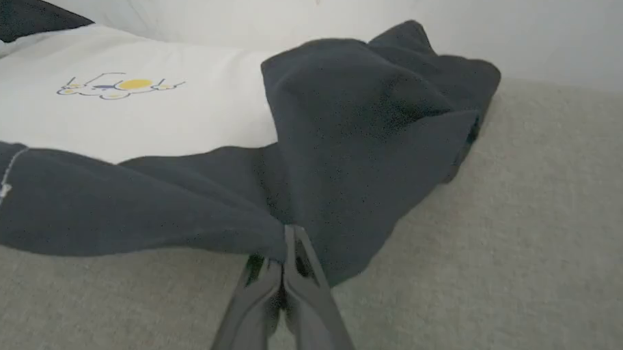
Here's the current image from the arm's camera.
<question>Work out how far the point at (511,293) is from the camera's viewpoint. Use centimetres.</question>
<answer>16.2 cm</answer>
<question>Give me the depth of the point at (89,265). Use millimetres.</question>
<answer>163 mm</answer>
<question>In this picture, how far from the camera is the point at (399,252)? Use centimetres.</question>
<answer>17.3 cm</answer>
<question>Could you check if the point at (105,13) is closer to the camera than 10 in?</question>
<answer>No</answer>
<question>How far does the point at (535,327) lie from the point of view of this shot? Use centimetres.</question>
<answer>15.1 cm</answer>
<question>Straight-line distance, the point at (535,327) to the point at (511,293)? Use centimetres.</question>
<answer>1.7 cm</answer>
